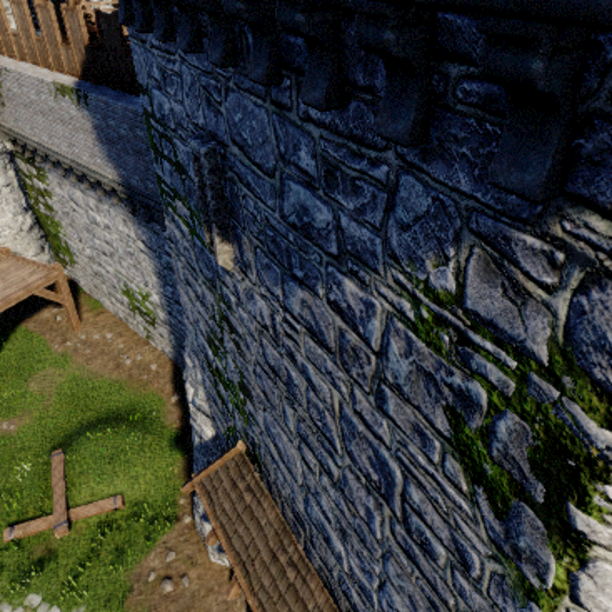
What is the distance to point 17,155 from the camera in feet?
78.6

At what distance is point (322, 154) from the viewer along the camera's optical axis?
14.6ft

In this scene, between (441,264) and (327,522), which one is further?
(327,522)

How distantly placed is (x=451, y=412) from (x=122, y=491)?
15.2m

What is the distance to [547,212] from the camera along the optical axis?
8.50 feet

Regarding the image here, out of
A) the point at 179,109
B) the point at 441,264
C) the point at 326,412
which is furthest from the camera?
the point at 179,109

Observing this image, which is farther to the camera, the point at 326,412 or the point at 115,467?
the point at 115,467

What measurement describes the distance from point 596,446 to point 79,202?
21.3 meters

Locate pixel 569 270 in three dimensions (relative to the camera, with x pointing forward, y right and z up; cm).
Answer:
(261, 136, 19)

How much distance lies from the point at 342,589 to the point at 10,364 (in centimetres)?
1798

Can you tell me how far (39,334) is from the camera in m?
23.0

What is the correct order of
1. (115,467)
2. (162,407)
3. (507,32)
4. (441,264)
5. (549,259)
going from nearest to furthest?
1. (507,32)
2. (549,259)
3. (441,264)
4. (115,467)
5. (162,407)

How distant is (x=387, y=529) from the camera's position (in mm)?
5968

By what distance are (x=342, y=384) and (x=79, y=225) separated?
19.3 m

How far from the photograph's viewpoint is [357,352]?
5.16m

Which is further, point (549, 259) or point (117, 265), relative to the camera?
point (117, 265)

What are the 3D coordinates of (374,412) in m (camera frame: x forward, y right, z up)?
(5.28, 0.69, -0.98)

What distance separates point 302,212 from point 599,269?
3.19 meters

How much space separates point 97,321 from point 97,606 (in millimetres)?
11336

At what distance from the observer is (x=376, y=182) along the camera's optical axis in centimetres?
388

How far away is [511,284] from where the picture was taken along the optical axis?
3017mm

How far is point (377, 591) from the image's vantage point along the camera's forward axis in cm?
689

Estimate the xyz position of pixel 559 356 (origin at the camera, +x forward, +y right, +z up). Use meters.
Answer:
(2.89, 1.42, -0.27)
